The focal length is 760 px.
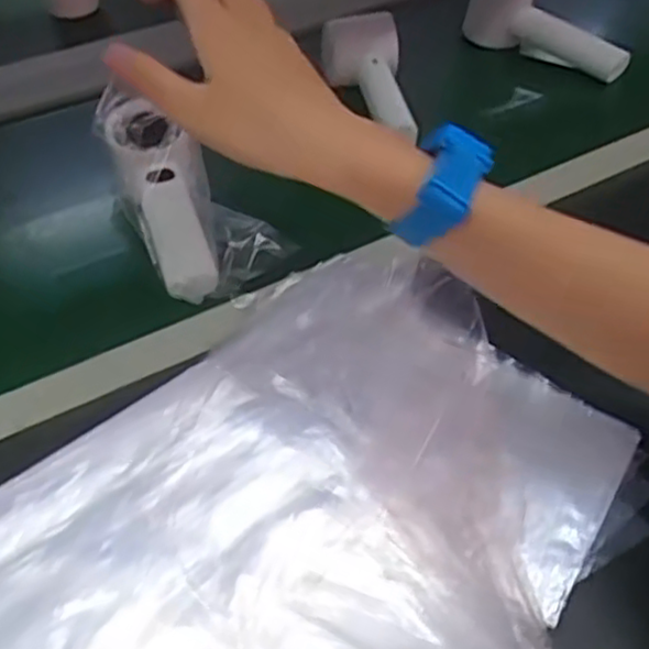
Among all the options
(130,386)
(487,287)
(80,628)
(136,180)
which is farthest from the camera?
(136,180)

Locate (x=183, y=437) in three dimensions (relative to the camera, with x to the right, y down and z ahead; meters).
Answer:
(-0.071, 0.057, 0.378)

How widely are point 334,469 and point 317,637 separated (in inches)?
3.19

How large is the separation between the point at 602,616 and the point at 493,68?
512 mm

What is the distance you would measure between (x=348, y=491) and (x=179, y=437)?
89 millimetres

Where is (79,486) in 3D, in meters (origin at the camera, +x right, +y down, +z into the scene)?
(-0.120, 0.080, 0.365)

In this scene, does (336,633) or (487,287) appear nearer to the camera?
(336,633)

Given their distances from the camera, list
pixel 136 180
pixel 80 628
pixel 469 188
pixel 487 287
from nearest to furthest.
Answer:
pixel 80 628
pixel 469 188
pixel 487 287
pixel 136 180

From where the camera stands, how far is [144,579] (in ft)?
1.052

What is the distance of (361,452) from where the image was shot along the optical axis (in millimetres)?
380

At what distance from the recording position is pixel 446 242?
0.355 meters

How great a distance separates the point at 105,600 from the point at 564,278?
25.0 cm

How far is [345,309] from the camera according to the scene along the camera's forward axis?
0.453 metres

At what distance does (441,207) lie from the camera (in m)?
0.338

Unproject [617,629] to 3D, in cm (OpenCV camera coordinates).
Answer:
(13.6, 14.2, 35.9)

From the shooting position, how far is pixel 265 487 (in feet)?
1.171

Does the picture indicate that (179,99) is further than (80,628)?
Yes

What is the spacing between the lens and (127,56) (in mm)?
354

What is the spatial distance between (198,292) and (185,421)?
0.367 feet

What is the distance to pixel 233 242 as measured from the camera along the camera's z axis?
1.655 feet

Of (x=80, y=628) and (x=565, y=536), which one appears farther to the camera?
(x=565, y=536)

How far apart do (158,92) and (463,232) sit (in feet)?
0.509

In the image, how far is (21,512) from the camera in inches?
14.14
